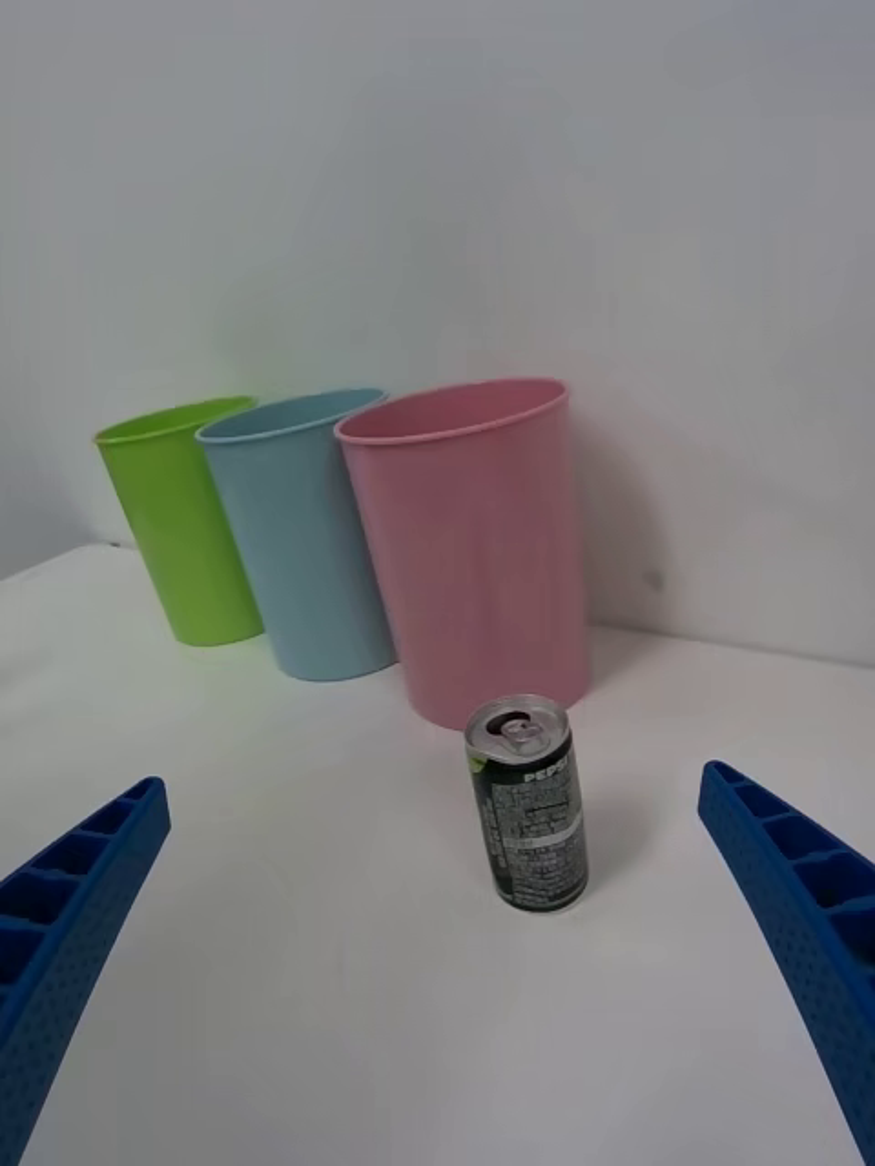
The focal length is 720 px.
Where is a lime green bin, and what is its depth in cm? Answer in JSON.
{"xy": [164, 487], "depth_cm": 65.9}
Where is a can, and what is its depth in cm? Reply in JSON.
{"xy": [524, 767], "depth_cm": 33.0}
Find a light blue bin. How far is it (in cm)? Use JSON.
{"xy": [290, 503], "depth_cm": 55.5}
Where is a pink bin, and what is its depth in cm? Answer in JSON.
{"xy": [473, 529], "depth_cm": 45.2}
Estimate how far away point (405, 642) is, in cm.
52.5
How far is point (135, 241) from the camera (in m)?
0.78
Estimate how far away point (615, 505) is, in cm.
57.0
